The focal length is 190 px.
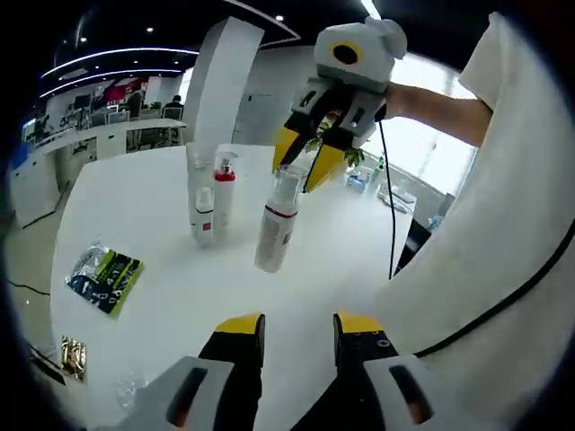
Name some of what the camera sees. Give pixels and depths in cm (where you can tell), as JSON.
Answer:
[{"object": "gold wrapper", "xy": [67, 355]}, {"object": "green sachet", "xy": [103, 277]}, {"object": "white bottle", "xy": [273, 235], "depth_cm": 18.3}, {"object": "white tube", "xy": [202, 205], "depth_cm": 28.3}, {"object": "white table", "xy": [172, 315], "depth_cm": 20.0}, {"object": "white shirt", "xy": [503, 233]}]

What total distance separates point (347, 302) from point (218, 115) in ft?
9.573

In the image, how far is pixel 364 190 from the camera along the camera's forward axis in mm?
1038

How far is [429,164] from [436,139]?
352mm

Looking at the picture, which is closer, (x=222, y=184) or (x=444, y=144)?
(x=222, y=184)

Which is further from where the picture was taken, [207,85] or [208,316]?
[207,85]

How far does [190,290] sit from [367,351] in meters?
0.267

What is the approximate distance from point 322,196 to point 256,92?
10.830ft

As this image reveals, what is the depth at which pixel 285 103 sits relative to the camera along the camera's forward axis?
265.2cm

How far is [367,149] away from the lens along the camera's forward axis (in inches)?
88.41

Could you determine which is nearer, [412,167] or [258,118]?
[412,167]

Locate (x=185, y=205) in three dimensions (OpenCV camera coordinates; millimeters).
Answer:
(-283, -57, 424)

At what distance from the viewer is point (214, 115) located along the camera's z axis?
221.6 cm

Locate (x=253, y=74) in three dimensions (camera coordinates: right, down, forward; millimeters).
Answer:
(-827, -2990, 2736)

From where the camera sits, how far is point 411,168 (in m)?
2.001

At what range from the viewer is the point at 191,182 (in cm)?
28.4

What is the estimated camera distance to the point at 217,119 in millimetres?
2310

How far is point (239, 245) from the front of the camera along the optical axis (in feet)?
1.205
